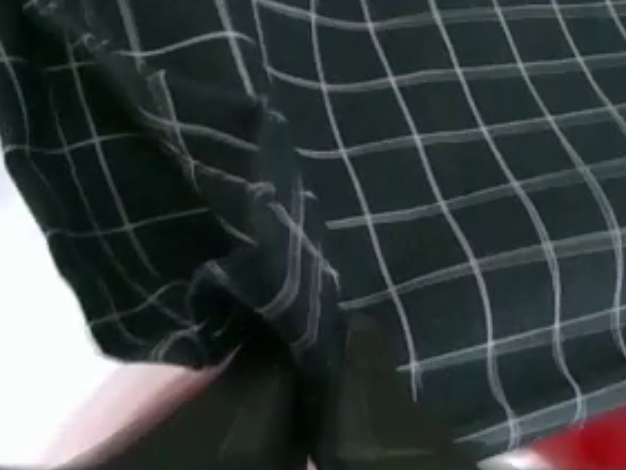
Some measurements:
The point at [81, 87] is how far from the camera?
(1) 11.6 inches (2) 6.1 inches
2
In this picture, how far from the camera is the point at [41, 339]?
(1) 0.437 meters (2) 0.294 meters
2
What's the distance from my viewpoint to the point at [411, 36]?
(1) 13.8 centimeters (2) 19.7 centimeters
2
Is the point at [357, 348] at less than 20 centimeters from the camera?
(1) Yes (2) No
1
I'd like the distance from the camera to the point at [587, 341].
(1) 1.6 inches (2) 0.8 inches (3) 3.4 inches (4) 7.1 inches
4
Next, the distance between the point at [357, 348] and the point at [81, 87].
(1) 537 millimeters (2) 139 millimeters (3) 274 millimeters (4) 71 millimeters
4
